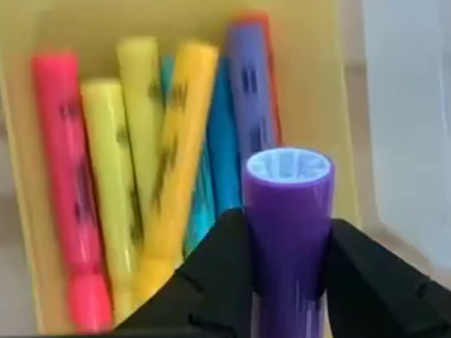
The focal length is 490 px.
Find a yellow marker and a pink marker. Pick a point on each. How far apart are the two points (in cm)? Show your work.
Yellow marker: at (196, 59), depth: about 20.7 cm
Pink marker: at (53, 65), depth: about 20.4 cm
Offset across the image: about 6.0 cm
Depth offset = 20.7 - 20.4 = 0.3 cm
Distance = sqrt(offset across the image^2 + depth offset^2) = sqrt(6.0^2 + 0.3^2) = 6.0 cm
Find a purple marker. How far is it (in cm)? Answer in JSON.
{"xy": [290, 173], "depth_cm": 9.2}
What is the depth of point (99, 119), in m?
0.21
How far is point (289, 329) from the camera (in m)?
0.10
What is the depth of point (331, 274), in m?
0.09
